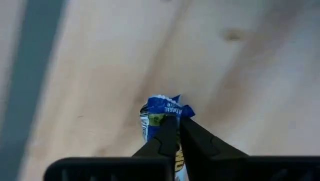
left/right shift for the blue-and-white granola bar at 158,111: Left 1 cm.
